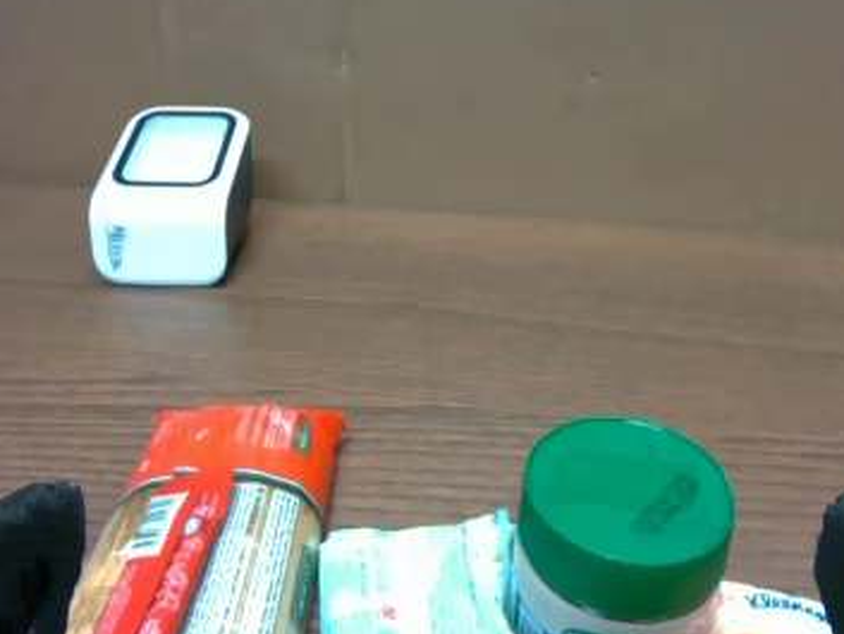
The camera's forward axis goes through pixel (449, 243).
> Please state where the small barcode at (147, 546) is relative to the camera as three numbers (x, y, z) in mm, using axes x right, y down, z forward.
-105, 106, 269
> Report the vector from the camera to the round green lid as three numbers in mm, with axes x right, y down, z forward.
54, 80, 232
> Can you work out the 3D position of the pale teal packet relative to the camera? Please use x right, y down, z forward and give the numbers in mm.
-13, 122, 277
